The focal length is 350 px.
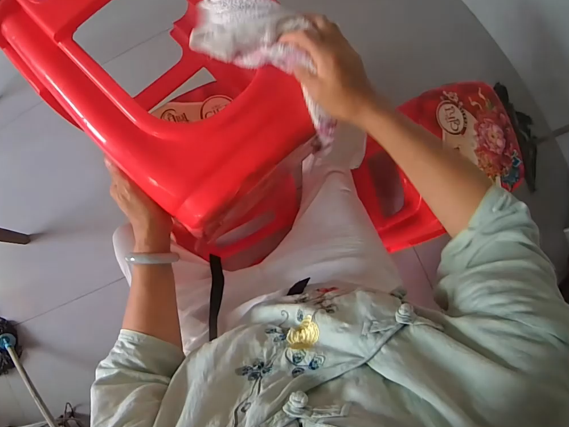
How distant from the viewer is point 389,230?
3.123ft

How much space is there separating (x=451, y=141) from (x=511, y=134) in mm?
193

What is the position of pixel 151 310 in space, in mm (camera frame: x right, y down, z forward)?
(-155, 121, 398)

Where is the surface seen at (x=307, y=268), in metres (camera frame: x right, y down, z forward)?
(0.044, 0.098, 0.638)

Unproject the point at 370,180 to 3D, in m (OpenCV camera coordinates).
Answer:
(0.237, -0.084, 0.943)

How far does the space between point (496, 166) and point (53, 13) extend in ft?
2.856

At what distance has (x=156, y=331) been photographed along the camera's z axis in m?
0.398

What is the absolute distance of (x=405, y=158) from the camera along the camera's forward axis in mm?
388

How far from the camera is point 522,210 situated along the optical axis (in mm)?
325

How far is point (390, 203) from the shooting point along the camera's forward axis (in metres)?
0.953

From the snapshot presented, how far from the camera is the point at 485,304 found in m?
0.240

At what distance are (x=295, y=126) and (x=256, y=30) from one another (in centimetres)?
11.4

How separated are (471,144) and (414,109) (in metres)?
0.151

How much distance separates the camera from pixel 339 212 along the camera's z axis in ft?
2.392

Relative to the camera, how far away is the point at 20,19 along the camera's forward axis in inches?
12.86

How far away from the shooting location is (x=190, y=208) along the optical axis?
1.279ft
